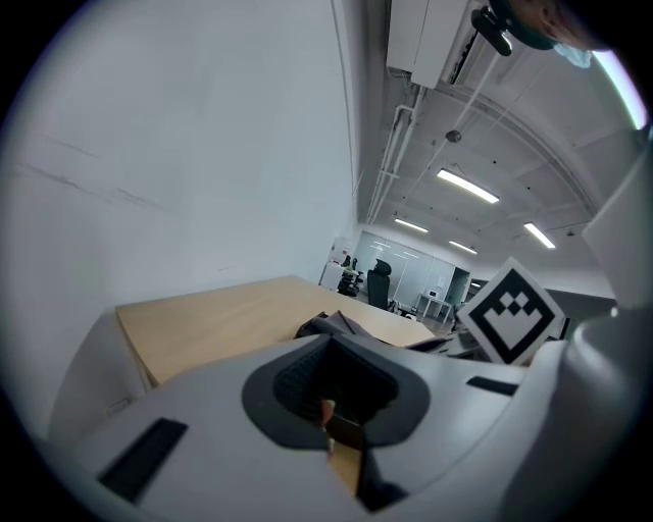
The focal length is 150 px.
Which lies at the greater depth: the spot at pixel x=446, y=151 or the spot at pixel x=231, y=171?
The spot at pixel x=446, y=151

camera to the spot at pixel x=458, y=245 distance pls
Approx. 3.93 metres

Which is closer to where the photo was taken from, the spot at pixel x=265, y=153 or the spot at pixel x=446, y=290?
The spot at pixel x=265, y=153

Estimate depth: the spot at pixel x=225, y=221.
Approx. 0.42 metres

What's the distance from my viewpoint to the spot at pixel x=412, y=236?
Approx. 4.14 metres

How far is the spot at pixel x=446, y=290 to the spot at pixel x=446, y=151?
Approx. 3.87 metres

